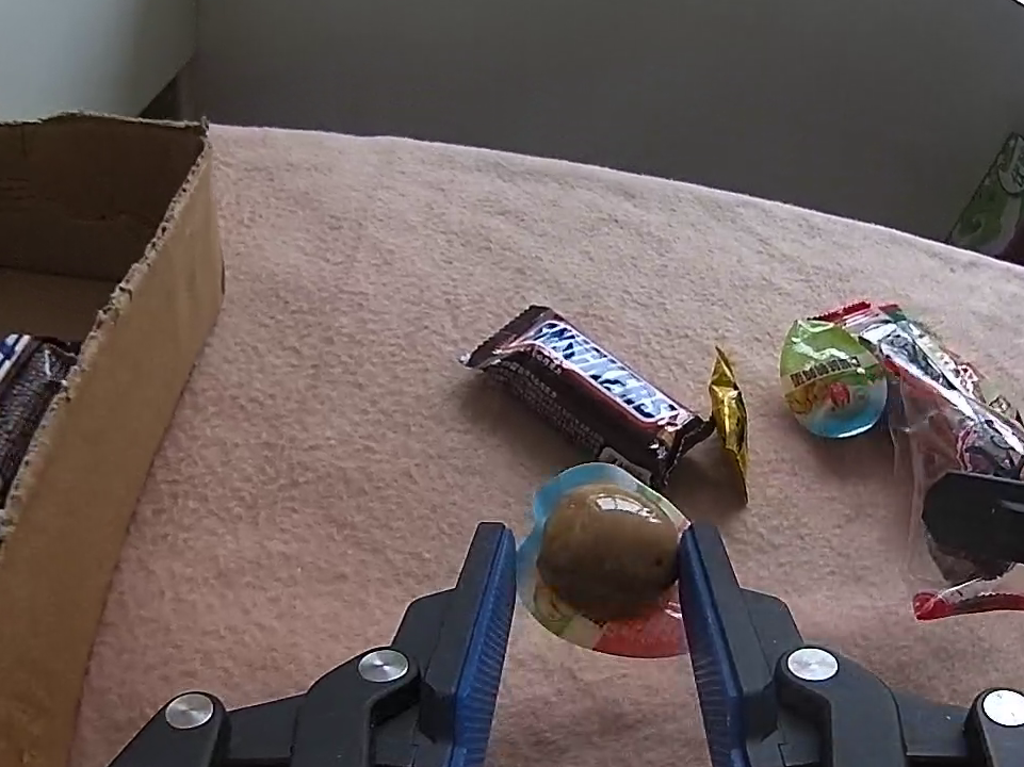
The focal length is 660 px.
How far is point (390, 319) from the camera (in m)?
0.215
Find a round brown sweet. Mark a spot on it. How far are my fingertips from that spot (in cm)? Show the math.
Where the fingertips would meet: at (595, 543), depth ≈ 13.1 cm
Round brown sweet: at (606, 551), depth ≈ 11.1 cm
Forward = object depth - fingertip depth = 11.1 - 13.1 = -2.0 cm
Right of the fingertips ≈ 0.2 cm
Down from the fingertips ≈ -0.4 cm
Distance = √(forward² + right² + down²) = √((-2.0)² + 0.2² + (-0.4)²) = 2.0 cm
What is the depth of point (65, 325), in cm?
16.8
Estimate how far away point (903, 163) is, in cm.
82.6
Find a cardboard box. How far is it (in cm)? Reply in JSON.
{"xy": [67, 224], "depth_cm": 17.3}
